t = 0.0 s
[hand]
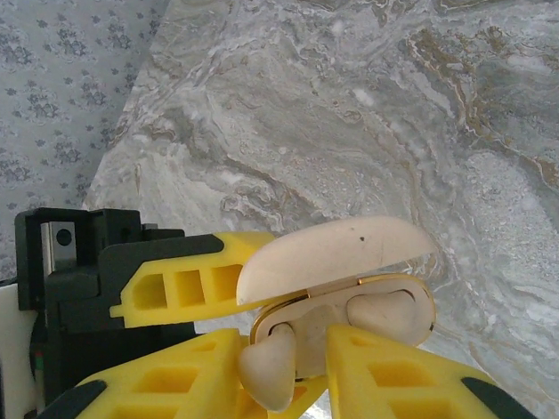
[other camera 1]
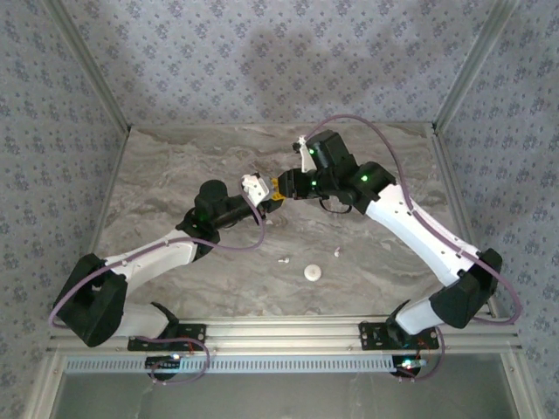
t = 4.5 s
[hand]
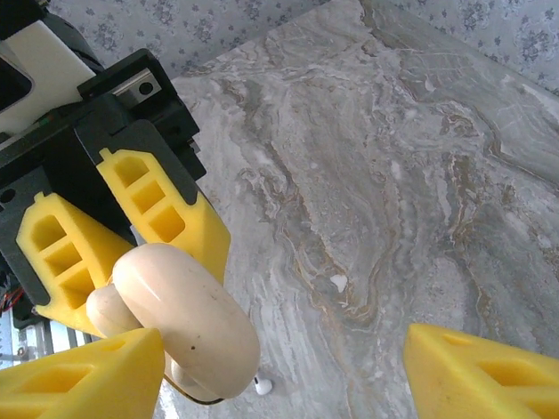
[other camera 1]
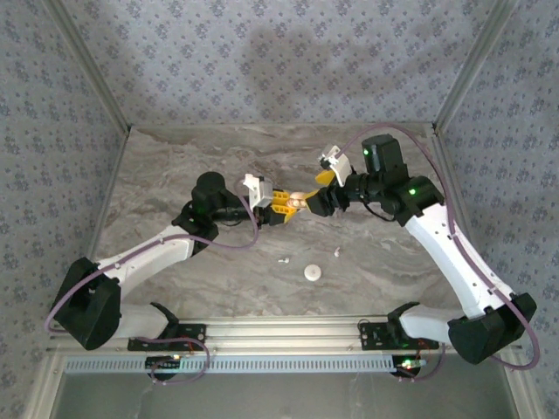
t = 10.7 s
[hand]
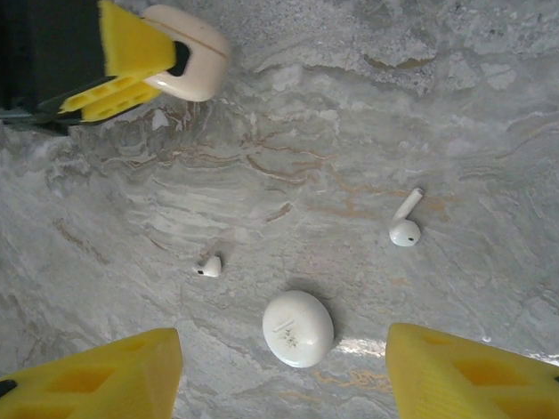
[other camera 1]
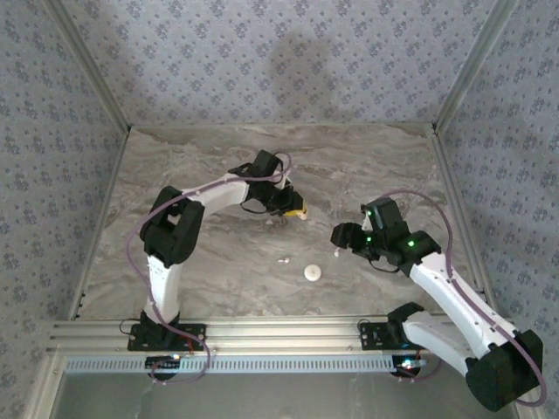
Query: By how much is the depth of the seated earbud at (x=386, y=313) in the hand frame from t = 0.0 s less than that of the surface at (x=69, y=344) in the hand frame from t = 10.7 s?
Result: 33.1 cm
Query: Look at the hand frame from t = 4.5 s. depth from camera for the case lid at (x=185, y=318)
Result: about 9.0 cm
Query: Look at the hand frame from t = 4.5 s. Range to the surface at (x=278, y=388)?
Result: about 35.8 cm
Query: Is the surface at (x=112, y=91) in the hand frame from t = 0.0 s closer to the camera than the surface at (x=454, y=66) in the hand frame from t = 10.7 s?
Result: no
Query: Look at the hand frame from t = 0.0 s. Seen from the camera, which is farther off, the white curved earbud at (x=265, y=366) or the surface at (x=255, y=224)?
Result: the surface at (x=255, y=224)
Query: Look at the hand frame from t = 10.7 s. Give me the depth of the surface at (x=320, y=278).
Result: about 23.0 cm
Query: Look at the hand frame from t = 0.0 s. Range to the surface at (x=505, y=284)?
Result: about 29.5 cm
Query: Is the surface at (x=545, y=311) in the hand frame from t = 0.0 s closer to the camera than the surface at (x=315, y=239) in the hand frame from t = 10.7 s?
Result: no
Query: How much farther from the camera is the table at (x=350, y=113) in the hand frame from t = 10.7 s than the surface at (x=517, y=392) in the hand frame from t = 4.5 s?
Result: 15.4 cm
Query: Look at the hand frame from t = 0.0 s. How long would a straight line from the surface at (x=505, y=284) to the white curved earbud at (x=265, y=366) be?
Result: about 29.0 cm
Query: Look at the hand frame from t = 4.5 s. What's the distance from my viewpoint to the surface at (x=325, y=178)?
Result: about 48.9 cm
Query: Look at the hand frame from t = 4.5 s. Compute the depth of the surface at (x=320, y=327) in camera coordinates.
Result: about 38.3 cm
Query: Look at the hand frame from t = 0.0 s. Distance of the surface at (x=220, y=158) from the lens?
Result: about 48.1 cm
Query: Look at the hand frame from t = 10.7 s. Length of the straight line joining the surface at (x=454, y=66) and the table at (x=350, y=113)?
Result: about 6.0 cm
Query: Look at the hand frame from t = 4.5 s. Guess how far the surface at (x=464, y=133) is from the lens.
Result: about 48.8 cm
